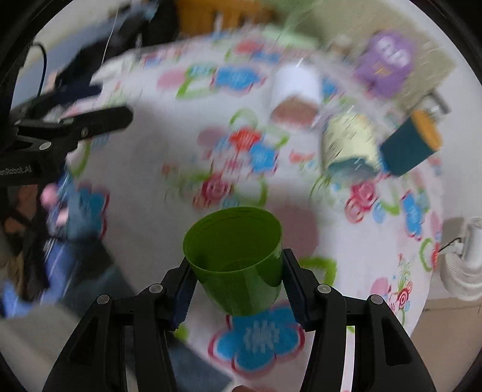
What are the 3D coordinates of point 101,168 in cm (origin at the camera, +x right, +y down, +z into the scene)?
(-16.7, -4.5, 17.5)

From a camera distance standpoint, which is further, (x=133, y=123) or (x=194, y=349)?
(x=133, y=123)

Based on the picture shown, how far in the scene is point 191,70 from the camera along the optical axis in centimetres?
25.0

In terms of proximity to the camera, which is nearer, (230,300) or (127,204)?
(230,300)

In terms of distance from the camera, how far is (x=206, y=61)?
0.871ft

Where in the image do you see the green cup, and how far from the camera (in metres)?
(235,259), 0.126 metres

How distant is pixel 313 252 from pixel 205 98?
0.774 ft

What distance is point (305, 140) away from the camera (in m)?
0.215

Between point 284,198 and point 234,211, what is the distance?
0.088 metres

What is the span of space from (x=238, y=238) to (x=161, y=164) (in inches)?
4.87

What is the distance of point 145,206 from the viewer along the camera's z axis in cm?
16.7

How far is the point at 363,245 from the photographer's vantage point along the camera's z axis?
6.91 inches

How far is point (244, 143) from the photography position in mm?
203

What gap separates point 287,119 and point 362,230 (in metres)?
0.162

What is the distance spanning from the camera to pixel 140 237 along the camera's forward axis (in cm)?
15.6

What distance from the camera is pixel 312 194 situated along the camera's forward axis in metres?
0.190

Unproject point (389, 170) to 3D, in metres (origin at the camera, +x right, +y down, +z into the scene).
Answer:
(0.235, -0.056, 0.217)

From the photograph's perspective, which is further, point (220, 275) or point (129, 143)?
point (129, 143)
